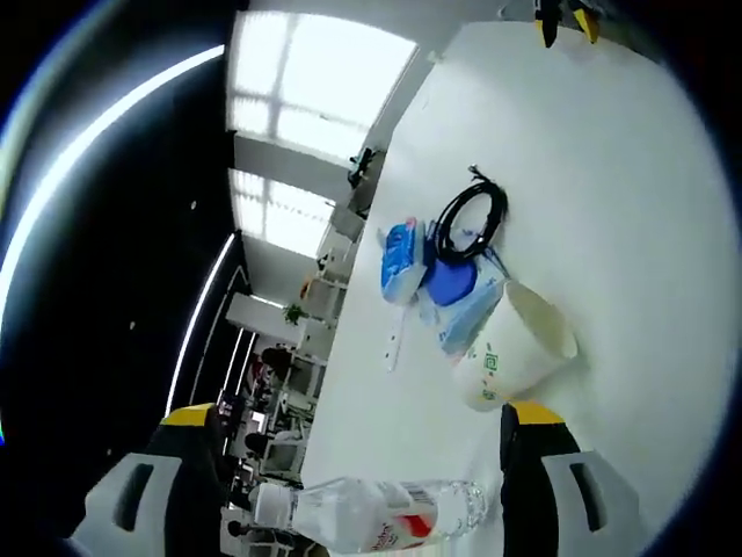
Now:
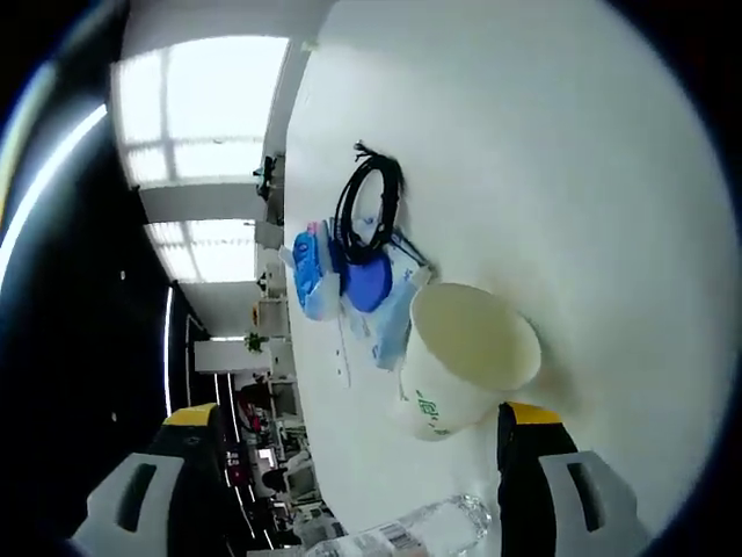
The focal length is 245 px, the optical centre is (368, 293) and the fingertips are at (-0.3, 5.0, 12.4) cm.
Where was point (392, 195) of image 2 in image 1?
[496, 218]
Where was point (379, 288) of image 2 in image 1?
[462, 287]
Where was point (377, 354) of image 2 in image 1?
[444, 338]
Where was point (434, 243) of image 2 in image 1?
[520, 263]
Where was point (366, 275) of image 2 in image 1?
[452, 275]
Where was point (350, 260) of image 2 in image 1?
[441, 259]
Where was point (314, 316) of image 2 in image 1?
[389, 296]
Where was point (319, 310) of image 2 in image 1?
[396, 292]
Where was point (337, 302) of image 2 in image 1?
[413, 291]
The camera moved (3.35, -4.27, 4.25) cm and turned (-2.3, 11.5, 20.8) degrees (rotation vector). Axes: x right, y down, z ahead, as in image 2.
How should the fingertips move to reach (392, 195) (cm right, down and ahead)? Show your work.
Same point in image 1: (496, 218)
Lens distortion: too large to triangulate
Depth by eye ≈ 23.5 cm
Right of the camera ≈ 2.4 cm
Down from the camera ≈ -10.0 cm
From the fingertips = (right, down, depth) - fingertips = (2.4, -10.0, 23.5) - (-0.3, 5.0, 12.4) = (2.7, -15.0, 11.1) cm
Between the fingers? no
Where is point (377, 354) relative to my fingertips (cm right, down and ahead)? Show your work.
Same point in image 1: (444, 338)
Lens distortion: small
Corrected for the turn = (444, 338) rotated by (2.3, -11.5, -20.8) degrees = (402, 306)
Disparity in y = 306 - 354 = -48 px
Pixels from centre = 306 - 293 = 13 px
Depth = (focal length · move down - pixels from centre · move ahead) / disparity = (245 · (-4.27) - 13 · 4.25) / (-48) = (-1046.15 - 55.25) / (-48) = -1101.4 / (-48) = 22.9 cm
Right of the camera ≈ 0.8 cm
Down from the camera ≈ 5.8 cm
From the fingertips = (right, down, depth) - fingertips = (0.8, 5.8, 22.9) - (-0.3, 5.0, 12.4) = (1.1, 0.8, 10.5) cm
Between the fingers? no
